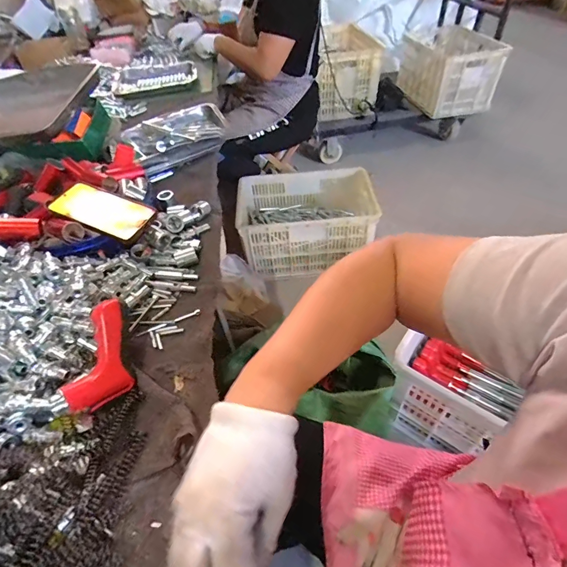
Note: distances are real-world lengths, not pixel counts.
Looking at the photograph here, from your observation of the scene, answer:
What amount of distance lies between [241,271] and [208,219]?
25.56 inches

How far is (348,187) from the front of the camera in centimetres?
139.3

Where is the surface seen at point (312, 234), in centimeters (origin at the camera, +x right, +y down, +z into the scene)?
(9.9, -16.8, 121.9)

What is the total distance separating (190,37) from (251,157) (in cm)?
54.1

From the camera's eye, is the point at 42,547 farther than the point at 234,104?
No

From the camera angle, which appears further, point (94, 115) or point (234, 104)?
point (234, 104)

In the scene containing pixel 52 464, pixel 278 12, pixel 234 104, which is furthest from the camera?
pixel 234 104

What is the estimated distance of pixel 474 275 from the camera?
0.258 m

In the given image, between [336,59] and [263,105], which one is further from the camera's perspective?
[336,59]

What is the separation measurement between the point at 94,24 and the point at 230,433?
195.7 cm

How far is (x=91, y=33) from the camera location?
5.035 feet

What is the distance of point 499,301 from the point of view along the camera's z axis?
0.237 meters

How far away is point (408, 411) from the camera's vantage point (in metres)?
0.860

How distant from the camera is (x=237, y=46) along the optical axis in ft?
4.129

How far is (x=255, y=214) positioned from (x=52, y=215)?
93.6 centimetres

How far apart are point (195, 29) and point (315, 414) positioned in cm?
151.9

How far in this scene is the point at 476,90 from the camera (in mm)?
1725

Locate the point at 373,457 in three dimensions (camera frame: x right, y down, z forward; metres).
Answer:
(0.122, 0.235, 0.478)

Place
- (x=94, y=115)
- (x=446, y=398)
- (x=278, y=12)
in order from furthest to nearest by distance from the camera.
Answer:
(x=278, y=12), (x=94, y=115), (x=446, y=398)

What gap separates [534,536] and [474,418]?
574 millimetres

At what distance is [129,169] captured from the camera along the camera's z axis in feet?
2.161

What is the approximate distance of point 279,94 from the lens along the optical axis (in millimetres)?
1341

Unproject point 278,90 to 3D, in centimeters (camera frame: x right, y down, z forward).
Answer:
(-1.7, -72.5, 133.3)
